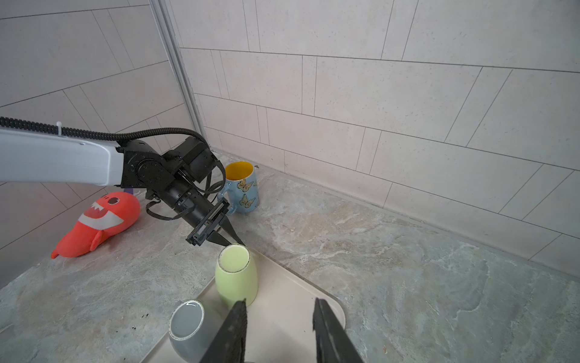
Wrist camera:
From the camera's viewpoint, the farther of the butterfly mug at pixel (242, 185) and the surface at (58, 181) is the butterfly mug at pixel (242, 185).
